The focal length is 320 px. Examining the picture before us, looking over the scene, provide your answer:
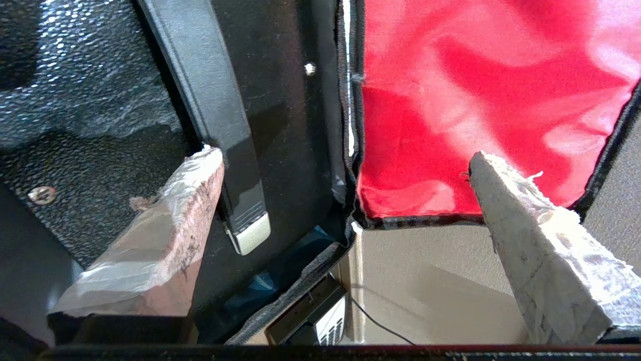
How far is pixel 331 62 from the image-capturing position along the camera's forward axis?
23.0cm

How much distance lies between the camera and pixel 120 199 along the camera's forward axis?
16.5cm

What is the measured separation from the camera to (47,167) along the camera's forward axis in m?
0.14

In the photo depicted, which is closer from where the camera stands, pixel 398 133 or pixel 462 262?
pixel 398 133

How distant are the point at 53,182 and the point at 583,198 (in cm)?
34.1

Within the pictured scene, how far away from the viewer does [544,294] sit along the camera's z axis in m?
0.08

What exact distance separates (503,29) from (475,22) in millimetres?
18

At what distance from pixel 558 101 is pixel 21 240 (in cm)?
31.1

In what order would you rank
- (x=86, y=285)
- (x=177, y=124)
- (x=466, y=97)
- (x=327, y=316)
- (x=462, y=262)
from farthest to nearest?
(x=327, y=316) → (x=462, y=262) → (x=466, y=97) → (x=177, y=124) → (x=86, y=285)

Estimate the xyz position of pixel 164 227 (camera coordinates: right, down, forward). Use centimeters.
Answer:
(-3.9, 1.1, 8.1)

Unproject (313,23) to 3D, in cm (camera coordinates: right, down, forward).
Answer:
(-0.4, -10.4, 21.1)

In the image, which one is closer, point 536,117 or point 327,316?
point 536,117

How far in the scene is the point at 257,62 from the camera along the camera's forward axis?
0.19 meters

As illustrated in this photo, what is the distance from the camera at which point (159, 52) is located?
0.15 metres

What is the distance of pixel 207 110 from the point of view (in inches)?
6.62

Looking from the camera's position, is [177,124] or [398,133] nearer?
[177,124]

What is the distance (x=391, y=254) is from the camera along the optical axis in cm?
50.1

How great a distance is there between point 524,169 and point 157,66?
0.845 ft

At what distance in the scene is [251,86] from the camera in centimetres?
19.6

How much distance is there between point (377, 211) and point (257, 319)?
0.13 meters

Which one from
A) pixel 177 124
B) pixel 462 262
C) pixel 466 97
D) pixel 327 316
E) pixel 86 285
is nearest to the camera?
pixel 86 285

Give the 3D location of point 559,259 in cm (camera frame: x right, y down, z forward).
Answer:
(5.6, 1.8, 7.4)

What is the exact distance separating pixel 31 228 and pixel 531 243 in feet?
0.64
